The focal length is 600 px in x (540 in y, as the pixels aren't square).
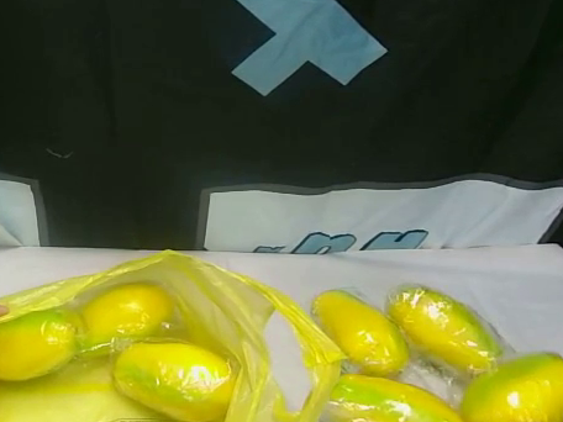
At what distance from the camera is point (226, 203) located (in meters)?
0.69

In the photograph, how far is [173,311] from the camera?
0.60 meters

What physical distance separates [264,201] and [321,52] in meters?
0.21

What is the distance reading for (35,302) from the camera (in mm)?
451

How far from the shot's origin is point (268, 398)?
0.49m

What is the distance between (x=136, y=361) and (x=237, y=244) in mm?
260

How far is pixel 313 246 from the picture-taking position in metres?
0.77

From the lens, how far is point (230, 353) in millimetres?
525

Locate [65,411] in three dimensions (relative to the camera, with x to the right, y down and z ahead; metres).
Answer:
(-0.192, 0.202, 0.526)

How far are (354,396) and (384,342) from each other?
7.7 cm

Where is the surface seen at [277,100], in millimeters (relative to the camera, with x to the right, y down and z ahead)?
(-4, -119, 587)

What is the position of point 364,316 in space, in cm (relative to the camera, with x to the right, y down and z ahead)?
(7.5, 11.1, 61.8)

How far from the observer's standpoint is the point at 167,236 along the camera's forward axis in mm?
718

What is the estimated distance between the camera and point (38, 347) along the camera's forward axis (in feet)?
1.67

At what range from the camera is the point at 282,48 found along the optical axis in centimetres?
53.1
